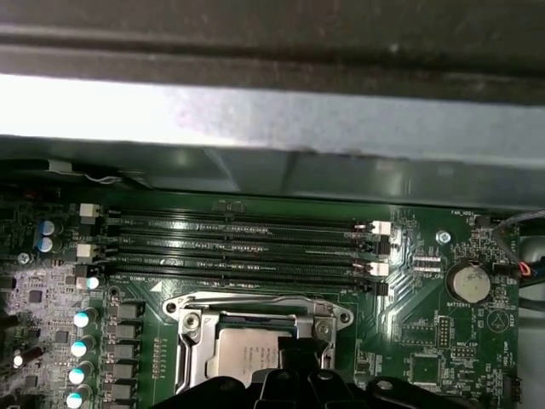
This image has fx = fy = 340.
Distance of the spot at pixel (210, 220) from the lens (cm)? I'd estimate 18 centimeters.
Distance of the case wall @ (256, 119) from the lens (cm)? I'd estimate 4 centimeters.
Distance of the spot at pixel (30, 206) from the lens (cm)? I'd estimate 18 centimeters.
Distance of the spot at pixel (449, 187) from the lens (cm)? I'd estimate 13 centimeters.
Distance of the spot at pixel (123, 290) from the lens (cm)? I'd estimate 18 centimeters.
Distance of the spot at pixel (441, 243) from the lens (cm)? I'd estimate 18 centimeters.
